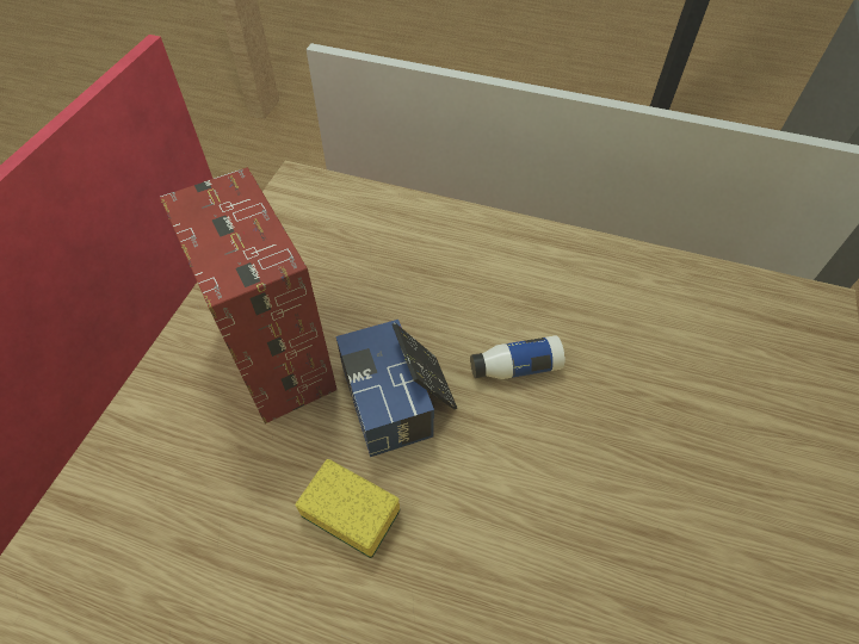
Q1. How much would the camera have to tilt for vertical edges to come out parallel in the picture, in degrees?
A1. About 54°

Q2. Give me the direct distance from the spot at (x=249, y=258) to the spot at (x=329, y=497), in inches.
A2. About 10.3 inches

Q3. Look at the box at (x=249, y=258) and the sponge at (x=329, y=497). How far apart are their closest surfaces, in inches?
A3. About 3.7 inches

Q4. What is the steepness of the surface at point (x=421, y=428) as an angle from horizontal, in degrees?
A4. About 90°

